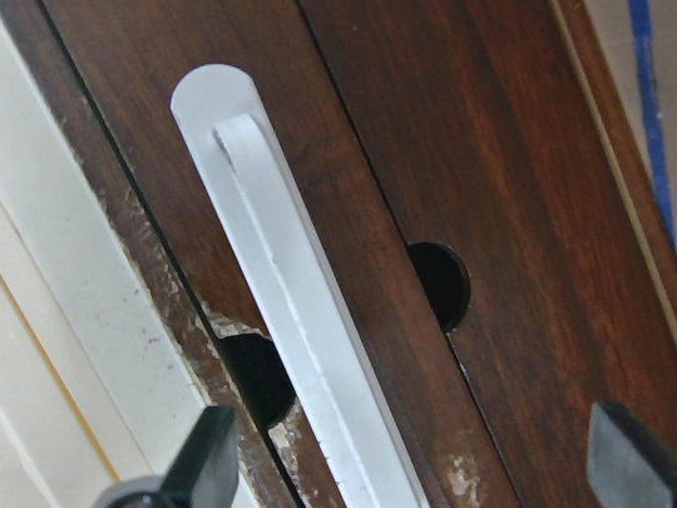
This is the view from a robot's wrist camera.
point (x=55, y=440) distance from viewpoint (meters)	0.209
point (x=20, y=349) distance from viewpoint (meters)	0.205
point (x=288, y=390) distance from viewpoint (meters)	0.224
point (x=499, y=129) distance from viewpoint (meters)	0.233
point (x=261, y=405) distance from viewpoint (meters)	0.222
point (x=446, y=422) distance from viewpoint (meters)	0.234
